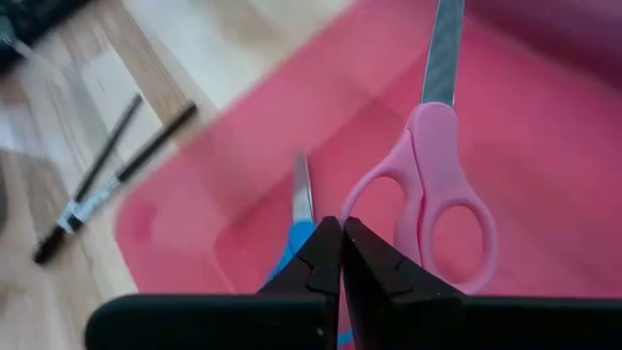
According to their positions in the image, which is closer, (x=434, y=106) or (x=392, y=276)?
(x=392, y=276)

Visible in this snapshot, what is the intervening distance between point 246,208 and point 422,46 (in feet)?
0.545

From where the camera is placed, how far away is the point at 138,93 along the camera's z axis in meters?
0.289

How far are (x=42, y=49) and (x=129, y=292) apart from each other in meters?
0.343

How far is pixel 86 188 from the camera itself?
0.839 ft

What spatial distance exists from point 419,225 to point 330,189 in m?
0.093

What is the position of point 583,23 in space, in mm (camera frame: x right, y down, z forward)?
(156, -88, 179)

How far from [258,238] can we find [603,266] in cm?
17.7

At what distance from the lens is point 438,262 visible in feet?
0.543

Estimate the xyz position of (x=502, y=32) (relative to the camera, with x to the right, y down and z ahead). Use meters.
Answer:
(0.128, -0.096, 0.208)

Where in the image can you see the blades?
(444, 44)

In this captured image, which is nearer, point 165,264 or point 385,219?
point 165,264

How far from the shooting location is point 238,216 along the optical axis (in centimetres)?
20.8

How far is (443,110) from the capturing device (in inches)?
4.30

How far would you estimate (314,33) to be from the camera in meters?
0.260

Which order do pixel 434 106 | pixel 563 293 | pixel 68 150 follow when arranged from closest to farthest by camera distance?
pixel 434 106 → pixel 563 293 → pixel 68 150

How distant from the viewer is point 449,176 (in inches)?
4.34

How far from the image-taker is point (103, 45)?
0.339m
